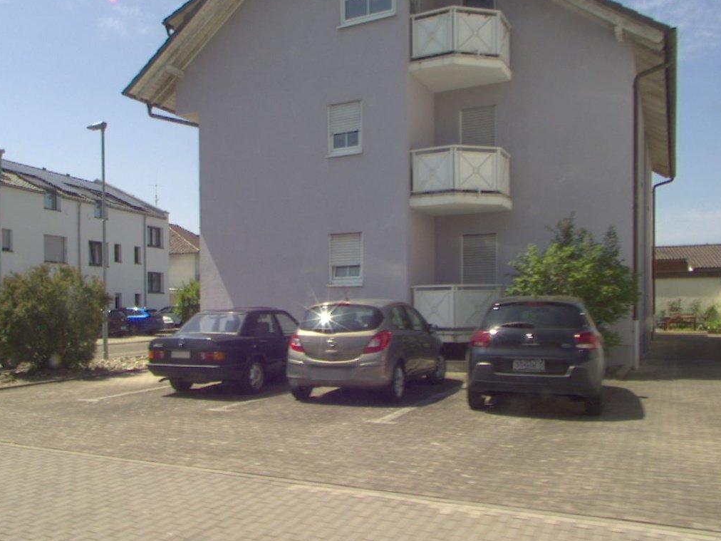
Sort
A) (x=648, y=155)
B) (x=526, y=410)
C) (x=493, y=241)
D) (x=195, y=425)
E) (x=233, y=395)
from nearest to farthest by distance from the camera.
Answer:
(x=195, y=425) → (x=526, y=410) → (x=233, y=395) → (x=493, y=241) → (x=648, y=155)

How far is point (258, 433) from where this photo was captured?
25.4 feet

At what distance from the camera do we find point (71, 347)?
47.1 feet

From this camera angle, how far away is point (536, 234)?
16.5 metres

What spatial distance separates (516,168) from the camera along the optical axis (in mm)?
16721

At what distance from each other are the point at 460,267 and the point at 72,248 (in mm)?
26742

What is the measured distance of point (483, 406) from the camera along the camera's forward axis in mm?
9582

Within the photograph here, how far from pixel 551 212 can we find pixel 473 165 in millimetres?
2169

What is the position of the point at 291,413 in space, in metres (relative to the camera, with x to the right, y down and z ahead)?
(-0.94, 1.86, 9.34)

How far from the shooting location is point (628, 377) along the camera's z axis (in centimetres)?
1422

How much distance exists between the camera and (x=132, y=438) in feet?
24.3

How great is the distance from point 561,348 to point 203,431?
4.52m

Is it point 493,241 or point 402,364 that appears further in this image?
point 493,241

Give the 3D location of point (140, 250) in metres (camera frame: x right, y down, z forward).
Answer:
(-13.95, -1.24, 43.17)

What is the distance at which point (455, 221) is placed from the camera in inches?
677

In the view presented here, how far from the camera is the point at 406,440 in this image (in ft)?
24.7

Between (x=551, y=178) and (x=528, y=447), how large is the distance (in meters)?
9.98

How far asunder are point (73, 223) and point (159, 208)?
9.67 m

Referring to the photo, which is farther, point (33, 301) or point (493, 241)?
point (493, 241)

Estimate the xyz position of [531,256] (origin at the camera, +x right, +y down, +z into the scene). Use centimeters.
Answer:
(379, -29, 1649)

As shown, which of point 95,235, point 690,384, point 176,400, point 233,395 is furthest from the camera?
point 95,235

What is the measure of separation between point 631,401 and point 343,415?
174 inches

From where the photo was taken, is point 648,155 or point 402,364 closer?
point 402,364
